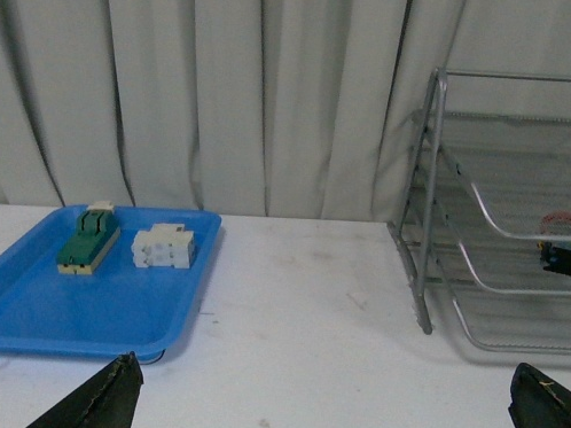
Question: Do you know how wide the white terminal block at (163, 246) is?
Answer: 3.3 inches

Question: Say which is more distant from the camera: the flat blue tray at (4, 313) or the green-and-beige block at (86, 239).
Answer: the green-and-beige block

Question: Give the depth of the white terminal block at (163, 246) relative to the camera.
Answer: 24.0 inches

